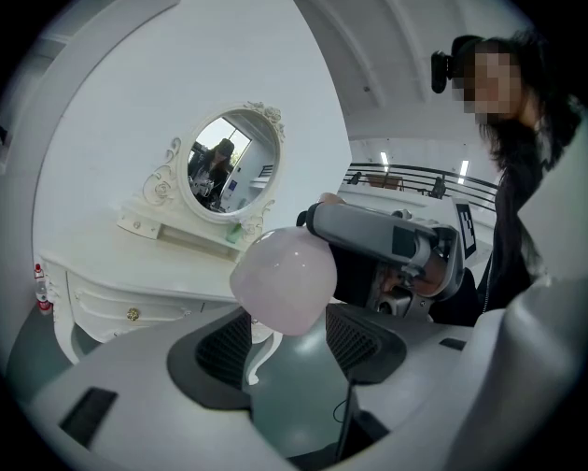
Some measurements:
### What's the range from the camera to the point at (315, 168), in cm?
about 98.4 cm

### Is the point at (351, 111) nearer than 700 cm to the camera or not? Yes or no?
yes

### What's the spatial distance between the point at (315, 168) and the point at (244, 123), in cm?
about 58.0 cm

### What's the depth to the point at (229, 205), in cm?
about 72.6 cm

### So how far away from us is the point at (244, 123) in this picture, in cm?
about 59.7 cm

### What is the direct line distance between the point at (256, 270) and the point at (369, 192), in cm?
about 341.5 cm

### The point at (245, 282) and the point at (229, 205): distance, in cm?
about 75.0 cm

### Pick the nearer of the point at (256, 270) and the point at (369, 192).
the point at (256, 270)

